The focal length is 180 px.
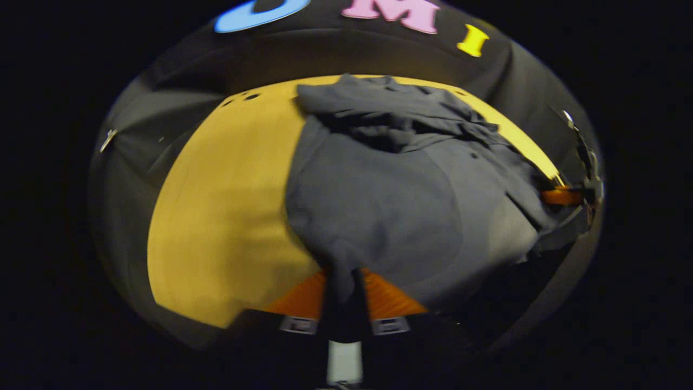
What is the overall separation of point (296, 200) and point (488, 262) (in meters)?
0.22

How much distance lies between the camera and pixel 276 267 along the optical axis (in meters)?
0.14

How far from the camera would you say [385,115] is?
220mm

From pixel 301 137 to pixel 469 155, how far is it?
266 millimetres

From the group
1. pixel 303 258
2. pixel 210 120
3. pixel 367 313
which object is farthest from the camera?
pixel 210 120

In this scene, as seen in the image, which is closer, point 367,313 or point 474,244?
point 367,313

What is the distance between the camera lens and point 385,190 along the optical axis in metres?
0.18

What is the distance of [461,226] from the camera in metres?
0.16

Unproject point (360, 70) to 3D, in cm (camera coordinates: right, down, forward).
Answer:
(4.9, -54.9, 48.0)

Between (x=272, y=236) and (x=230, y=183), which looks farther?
(x=230, y=183)

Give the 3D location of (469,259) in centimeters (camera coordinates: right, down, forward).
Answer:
(12.3, 7.0, 13.2)

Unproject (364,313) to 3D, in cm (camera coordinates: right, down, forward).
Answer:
(0.9, 7.0, 7.3)

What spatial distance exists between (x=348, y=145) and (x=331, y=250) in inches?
6.20

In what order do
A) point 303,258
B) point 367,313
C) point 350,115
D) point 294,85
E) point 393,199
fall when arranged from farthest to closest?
point 294,85 > point 350,115 > point 393,199 > point 303,258 > point 367,313

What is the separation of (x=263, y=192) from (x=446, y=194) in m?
0.21

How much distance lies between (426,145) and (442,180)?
7.4cm

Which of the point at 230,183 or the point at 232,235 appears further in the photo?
the point at 230,183

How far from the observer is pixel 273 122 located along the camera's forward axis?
27.9 centimetres

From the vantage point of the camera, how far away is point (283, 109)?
0.31m

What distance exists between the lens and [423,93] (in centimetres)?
38.0

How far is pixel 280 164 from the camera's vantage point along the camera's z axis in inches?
8.33

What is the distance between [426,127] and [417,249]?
21.0 centimetres

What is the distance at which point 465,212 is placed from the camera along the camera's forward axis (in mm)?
165
